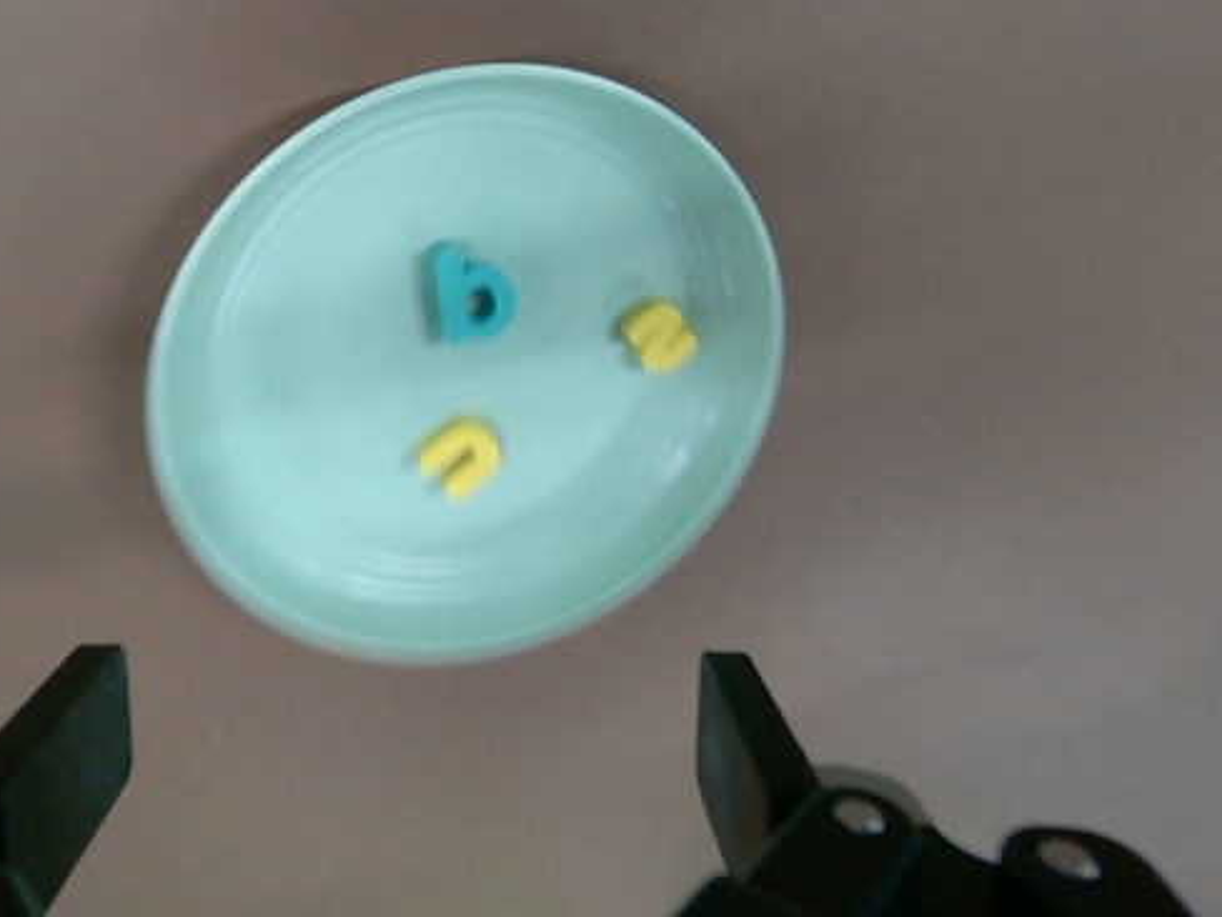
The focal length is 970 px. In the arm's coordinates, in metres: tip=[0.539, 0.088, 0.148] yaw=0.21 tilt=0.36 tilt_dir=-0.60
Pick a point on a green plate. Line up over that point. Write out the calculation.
Green plate: at (259, 464)
Where the gripper would land: (323, 346)
Gap right in the picture: about -0.023 m
Gap up in the picture: about -0.036 m
Picture right, in the arm's axes = (cos(yaw), sin(yaw)) = (cos(0.21), sin(0.21)) = (0.978, 0.208)
Picture up, in the arm's axes = (-sin(yaw), cos(yaw)) = (-0.208, 0.978)
Move = gap right * picture right + gap up * picture up = -0.023 * (0.978, 0.208) + (-0.036) * (-0.208, 0.978) = (-0.015, -0.040) m
New position = tip + move = (0.539, 0.088) + (-0.015, -0.040) = (0.524, 0.048) m
Length of the move = sqrt((-0.015)^2 + (-0.040)^2) = 0.043 m
Lined up before moving (within 0.02 m)? 0.043 >= 0.02, so no
